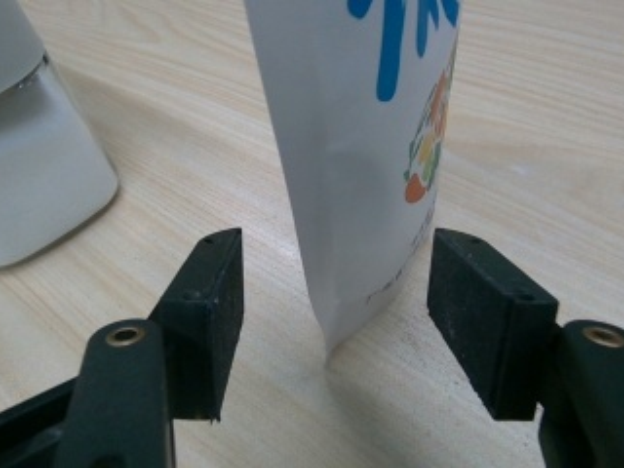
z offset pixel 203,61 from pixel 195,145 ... 0.047 m.
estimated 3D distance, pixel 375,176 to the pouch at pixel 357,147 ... 0.012 m.
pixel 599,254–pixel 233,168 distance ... 0.155 m.
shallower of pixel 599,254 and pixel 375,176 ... Pixel 375,176.
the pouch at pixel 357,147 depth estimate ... 0.075 m.
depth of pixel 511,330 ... 0.072 m.
